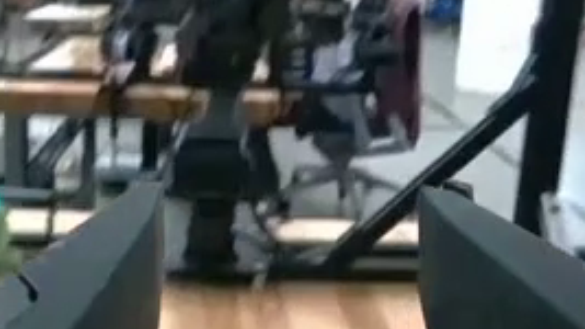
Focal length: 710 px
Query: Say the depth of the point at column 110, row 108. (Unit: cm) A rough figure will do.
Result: 177 cm
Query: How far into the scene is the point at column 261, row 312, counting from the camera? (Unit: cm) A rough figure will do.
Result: 75 cm
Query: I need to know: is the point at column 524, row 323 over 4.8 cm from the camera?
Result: Yes
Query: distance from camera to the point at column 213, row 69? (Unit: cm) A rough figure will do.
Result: 70 cm
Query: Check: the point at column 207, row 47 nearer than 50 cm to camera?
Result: No
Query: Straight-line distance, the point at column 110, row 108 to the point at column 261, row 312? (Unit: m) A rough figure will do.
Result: 1.14 m
